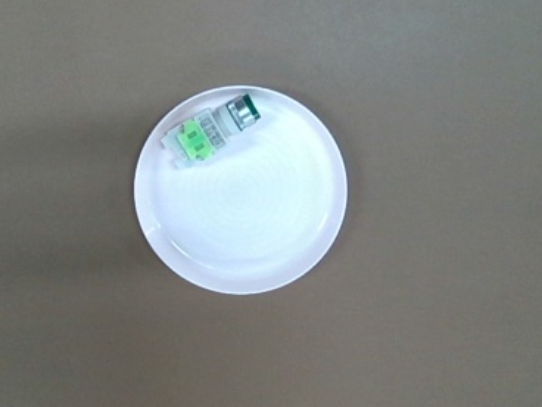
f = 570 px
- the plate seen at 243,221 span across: 18.6 cm
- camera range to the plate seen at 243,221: 51.7 cm
